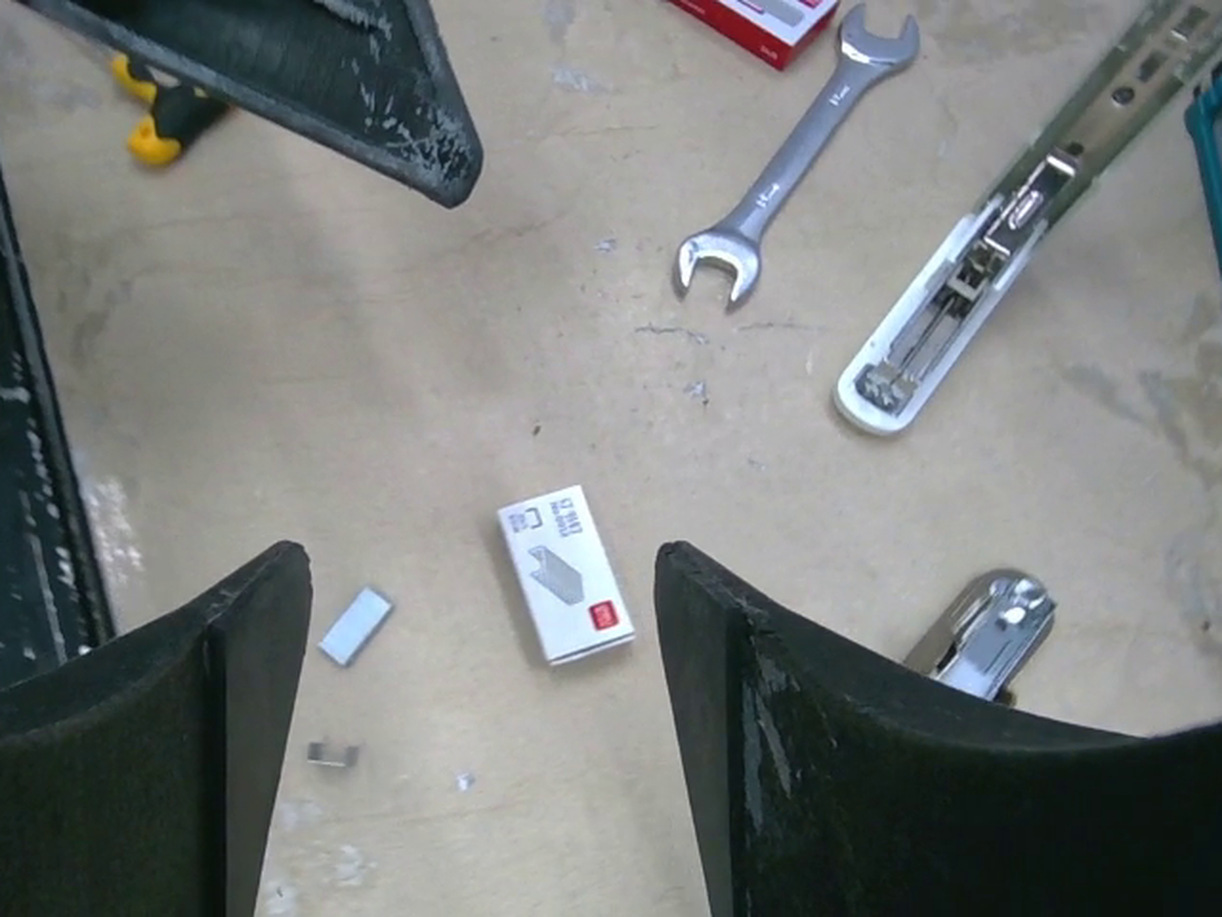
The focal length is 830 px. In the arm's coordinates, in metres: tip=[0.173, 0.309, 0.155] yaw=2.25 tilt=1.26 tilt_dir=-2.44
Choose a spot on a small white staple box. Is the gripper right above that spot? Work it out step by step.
Small white staple box: at (550, 533)
Going straight down, the gripper lands at: (511, 668)
Offset right in the image ≈ 0.014 m
Offset up in the image ≈ 0.043 m
Image right, in the arm's axes = (cos(yaw), sin(yaw)) = (cos(2.25), sin(2.25)) = (-0.628, 0.778)
Image up, in the arm's axes = (-sin(yaw), cos(yaw)) = (-0.778, -0.628)
Move = offset right * image right + offset up * image up = 0.014 * (-0.628, 0.778) + 0.043 * (-0.778, -0.628) = (-0.042, -0.016) m
Target = tip + move = (0.173, 0.309) + (-0.042, -0.016) = (0.131, 0.293) m
Length of the move = sqrt((-0.042)^2 + (-0.016)^2) = 0.045 m
Lined up (within 0.02 m)? 0.045 >= 0.02, so no
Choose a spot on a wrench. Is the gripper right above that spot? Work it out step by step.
Wrench: at (877, 56)
Going straight down, the gripper lands at: (511, 668)
Offset right in the image ≈ 0.160 m
Offset up in the image ≈ 0.257 m
Image right, in the arm's axes = (cos(yaw), sin(yaw)) = (cos(2.25), sin(2.25)) = (-0.628, 0.778)
Image up, in the arm's axes = (-sin(yaw), cos(yaw)) = (-0.778, -0.628)
Move = offset right * image right + offset up * image up = 0.160 * (-0.628, 0.778) + 0.257 * (-0.778, -0.628) = (-0.300, -0.037) m
Target = tip + move = (0.173, 0.309) + (-0.300, -0.037) = (-0.127, 0.272) m
Length of the move = sqrt((-0.300)^2 + (-0.037)^2) = 0.302 m
Lined up (within 0.02 m)? 0.302 >= 0.02, so no
